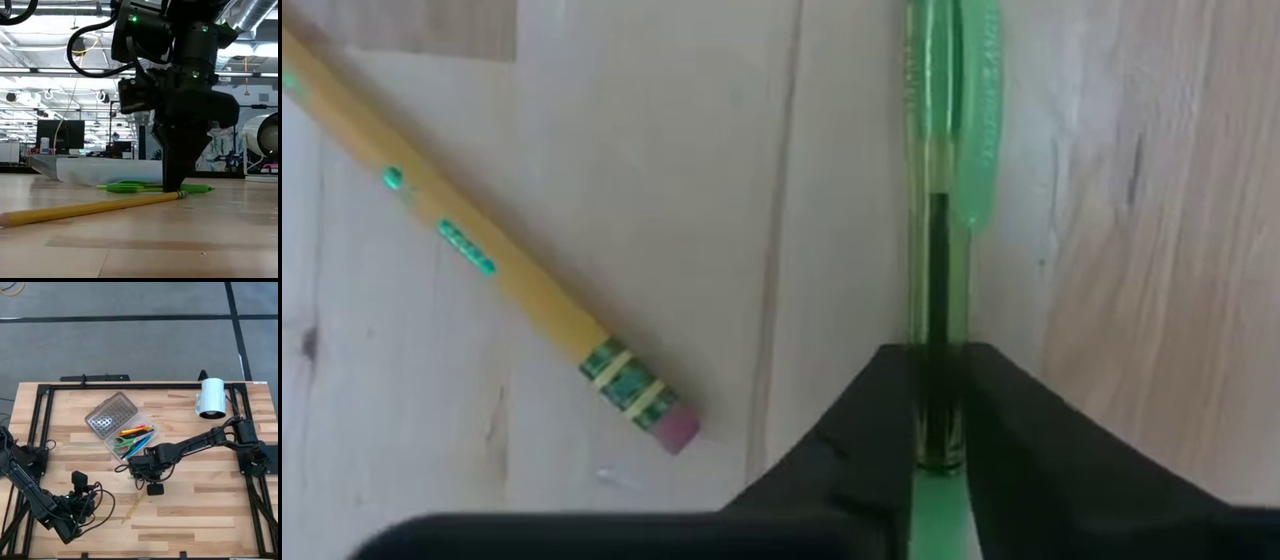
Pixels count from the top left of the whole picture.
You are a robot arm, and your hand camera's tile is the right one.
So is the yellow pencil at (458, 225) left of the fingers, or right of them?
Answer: Left.
